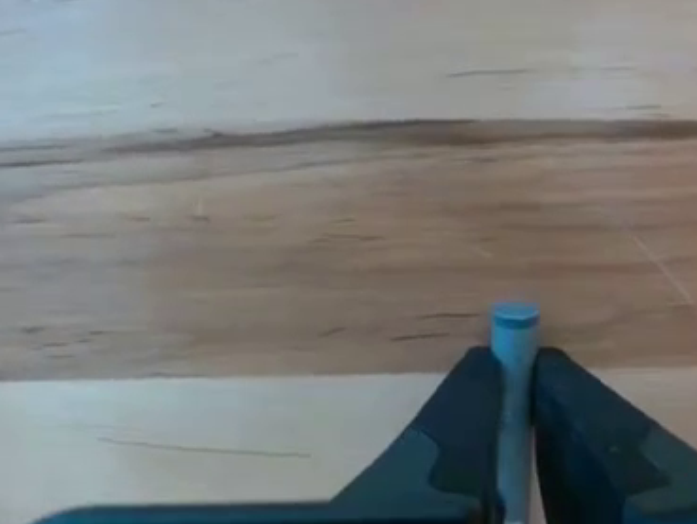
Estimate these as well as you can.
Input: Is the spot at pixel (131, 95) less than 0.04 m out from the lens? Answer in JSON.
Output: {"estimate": false}
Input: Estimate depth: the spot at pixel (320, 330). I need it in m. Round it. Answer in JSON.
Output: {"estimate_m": 0.11}
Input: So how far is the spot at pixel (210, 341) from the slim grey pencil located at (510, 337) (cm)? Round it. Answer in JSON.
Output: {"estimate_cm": 5}
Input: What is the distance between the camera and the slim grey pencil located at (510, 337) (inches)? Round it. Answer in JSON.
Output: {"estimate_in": 4}
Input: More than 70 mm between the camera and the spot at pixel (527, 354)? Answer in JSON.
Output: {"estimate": true}
